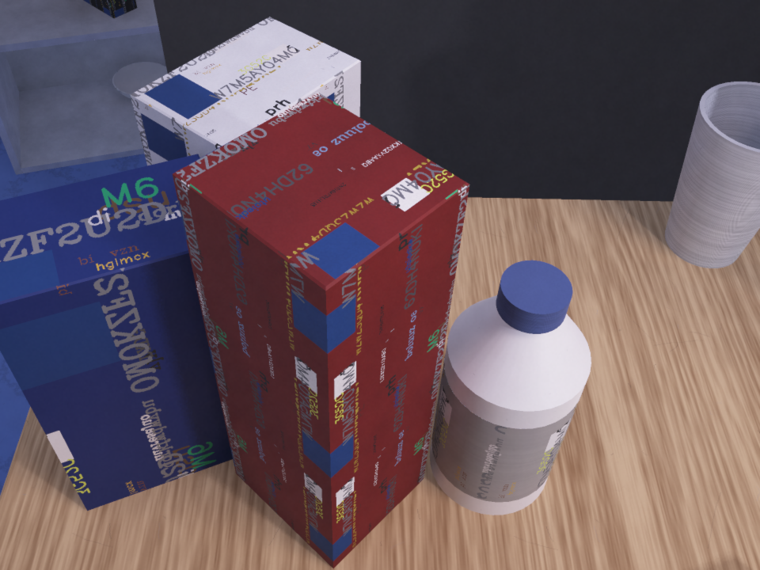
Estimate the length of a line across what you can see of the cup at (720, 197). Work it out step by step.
Real size ~ 12.2 cm
Opposite edges: (702, 266), (751, 82)
Apparent size = sqrt((751 - 702)**2 + (266 - 82)**2) = 190 px
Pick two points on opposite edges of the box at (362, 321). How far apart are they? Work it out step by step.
Real size ~ 10.6 cm
Opposite edges: (210, 354), (450, 303)
Apparent size = sqrt((450 - 210)**2 + (354 - 303)**2) = 245 px
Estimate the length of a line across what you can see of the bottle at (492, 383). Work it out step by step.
Real size ~ 6.2 cm
Opposite edges: (442, 375), (578, 399)
Apparent size = sqrt((578 - 442)**2 + (399 - 375)**2) = 138 px
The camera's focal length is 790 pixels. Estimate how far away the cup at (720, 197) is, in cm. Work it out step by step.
Depth = focal length * real size / apparent size = 790 * 12.2 / 190 = 50.7 cm
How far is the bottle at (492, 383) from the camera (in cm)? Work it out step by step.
Depth = focal length * real size / apparent size = 790 * 6.2 / 138 = 35.5 cm
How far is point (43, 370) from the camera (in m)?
0.322
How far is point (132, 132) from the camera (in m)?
1.906
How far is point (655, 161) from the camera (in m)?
0.891
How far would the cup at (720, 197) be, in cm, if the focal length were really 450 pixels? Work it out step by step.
Depth = focal length * real size / apparent size = 450 * 12.2 / 190 = 28.9 cm
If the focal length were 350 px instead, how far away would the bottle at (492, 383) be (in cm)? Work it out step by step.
Depth = focal length * real size / apparent size = 350 * 6.2 / 138 = 15.7 cm
